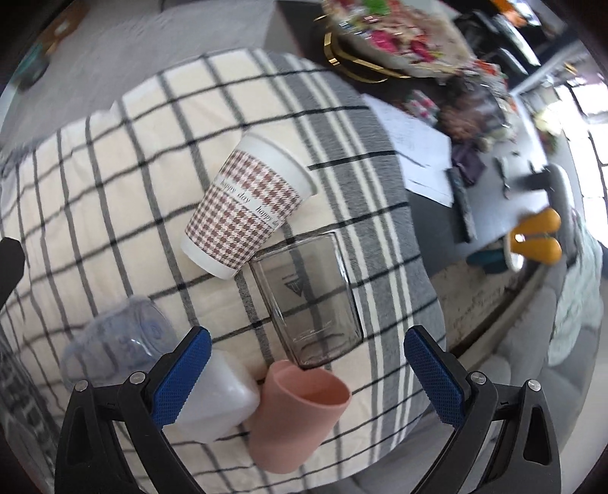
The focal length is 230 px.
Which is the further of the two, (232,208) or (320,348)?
(320,348)

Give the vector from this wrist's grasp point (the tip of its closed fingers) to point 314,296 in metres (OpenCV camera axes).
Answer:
(0.006, -0.004, 0.087)

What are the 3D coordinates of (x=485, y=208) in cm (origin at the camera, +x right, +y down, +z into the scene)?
(43.6, -13.1, 44.0)

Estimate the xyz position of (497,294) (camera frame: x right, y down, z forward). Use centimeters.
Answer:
(120.0, 20.9, 110.4)

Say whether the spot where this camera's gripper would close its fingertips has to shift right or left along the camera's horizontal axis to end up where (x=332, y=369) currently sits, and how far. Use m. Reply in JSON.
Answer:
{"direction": "right", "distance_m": 0.025}

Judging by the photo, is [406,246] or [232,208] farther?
[406,246]

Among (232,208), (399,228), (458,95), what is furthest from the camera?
(458,95)

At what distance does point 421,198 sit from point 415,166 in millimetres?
58

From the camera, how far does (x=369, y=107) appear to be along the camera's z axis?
0.761 feet

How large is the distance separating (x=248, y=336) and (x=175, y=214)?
12.8 centimetres

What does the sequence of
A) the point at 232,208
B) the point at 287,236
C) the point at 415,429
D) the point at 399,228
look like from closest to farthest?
the point at 232,208 → the point at 287,236 → the point at 399,228 → the point at 415,429

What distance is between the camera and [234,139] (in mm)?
190

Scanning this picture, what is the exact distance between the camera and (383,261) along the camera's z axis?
0.238 m

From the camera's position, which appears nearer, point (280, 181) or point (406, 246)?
point (280, 181)

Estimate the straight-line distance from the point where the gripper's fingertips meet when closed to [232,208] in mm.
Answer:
85

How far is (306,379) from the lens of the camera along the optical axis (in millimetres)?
203

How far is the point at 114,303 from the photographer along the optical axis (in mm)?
162

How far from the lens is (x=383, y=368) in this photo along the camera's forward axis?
24.4 cm

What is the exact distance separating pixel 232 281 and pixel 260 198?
0.285ft

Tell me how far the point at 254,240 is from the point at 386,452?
0.367 metres

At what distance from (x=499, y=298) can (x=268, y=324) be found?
5.163ft

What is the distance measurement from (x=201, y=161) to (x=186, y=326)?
0.490 feet

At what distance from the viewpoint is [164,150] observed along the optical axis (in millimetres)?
171

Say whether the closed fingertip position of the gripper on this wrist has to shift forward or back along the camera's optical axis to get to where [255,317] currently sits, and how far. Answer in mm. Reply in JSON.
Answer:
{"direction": "forward", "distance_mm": 74}

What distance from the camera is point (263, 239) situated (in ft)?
0.536

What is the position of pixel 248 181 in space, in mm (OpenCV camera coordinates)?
(-36, -50, 137)

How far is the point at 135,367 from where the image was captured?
0.543 feet
